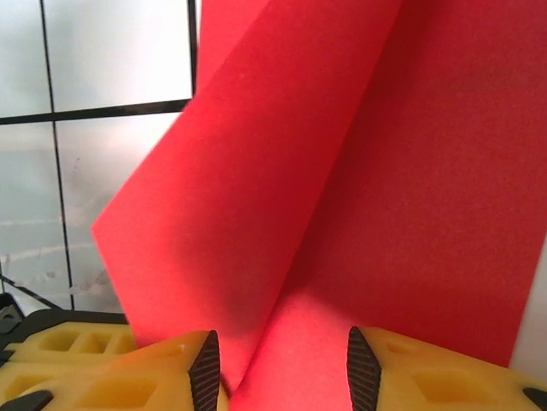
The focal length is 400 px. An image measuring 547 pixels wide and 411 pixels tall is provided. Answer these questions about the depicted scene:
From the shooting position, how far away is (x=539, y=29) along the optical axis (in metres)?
0.067

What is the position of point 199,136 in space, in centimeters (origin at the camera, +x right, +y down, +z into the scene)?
(-1.7, -1.6, 9.3)

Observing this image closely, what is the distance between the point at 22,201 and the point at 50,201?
0.121ft

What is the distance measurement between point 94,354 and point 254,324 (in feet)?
0.177

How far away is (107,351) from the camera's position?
12.8cm

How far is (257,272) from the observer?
0.339 ft

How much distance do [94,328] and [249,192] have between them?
82 millimetres

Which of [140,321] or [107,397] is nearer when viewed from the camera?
[107,397]

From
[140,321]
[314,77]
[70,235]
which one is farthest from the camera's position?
[70,235]

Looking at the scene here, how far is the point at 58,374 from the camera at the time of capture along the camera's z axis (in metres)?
0.114

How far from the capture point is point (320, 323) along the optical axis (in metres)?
0.103

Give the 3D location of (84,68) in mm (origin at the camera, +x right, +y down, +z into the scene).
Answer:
(-77, -56, 162)

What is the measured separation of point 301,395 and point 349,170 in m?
0.065

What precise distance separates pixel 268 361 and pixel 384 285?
45mm

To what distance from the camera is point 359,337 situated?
8.7 cm

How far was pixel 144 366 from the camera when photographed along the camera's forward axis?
72 millimetres

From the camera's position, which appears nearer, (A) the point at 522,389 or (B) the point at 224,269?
(A) the point at 522,389

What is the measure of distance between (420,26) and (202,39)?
66 mm

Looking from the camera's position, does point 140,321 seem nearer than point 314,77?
No

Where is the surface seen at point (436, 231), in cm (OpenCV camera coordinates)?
(3.4, 0.5, 8.2)

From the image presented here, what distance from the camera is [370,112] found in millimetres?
86

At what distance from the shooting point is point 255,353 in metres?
0.118

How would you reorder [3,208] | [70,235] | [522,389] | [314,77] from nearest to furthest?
[522,389], [314,77], [70,235], [3,208]
